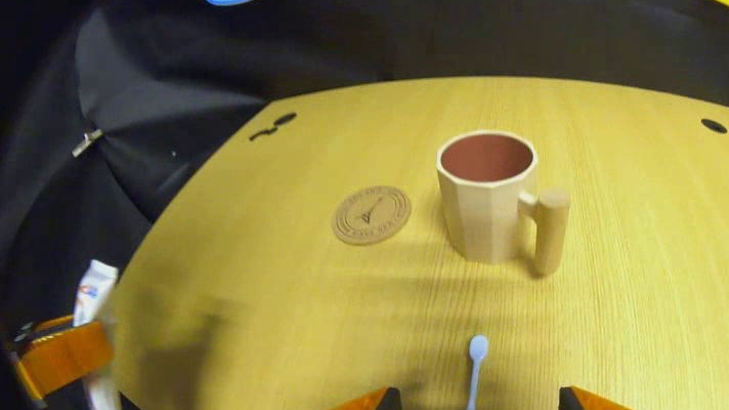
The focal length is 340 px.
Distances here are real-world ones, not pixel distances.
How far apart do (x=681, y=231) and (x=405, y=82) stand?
1.794ft

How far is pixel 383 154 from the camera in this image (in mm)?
455

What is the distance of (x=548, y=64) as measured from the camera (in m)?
0.47

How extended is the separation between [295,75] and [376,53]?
0.18 meters

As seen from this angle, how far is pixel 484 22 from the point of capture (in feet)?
1.45

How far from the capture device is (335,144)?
0.51 metres

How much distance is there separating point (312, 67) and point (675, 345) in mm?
723

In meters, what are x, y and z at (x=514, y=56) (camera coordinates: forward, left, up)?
(0.487, -0.233, 0.307)

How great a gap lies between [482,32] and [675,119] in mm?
361

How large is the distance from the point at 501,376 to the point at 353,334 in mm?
127

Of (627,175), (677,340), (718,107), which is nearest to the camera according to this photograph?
(677,340)

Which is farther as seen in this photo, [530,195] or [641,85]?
[641,85]

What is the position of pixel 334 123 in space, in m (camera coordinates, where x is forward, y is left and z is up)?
(0.556, 0.059, 0.157)

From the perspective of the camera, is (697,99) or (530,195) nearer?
(530,195)

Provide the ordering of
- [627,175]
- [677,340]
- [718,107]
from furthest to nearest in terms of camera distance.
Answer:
[718,107]
[627,175]
[677,340]

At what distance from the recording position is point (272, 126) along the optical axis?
0.63 metres

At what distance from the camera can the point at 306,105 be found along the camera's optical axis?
25.65 inches

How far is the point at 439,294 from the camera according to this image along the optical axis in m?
0.26

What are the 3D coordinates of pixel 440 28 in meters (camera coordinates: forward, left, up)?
(0.475, -0.096, 0.341)

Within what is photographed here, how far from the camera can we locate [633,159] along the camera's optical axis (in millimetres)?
308

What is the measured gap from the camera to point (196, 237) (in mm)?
458

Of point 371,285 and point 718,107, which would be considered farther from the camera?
point 718,107

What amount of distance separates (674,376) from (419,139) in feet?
1.43
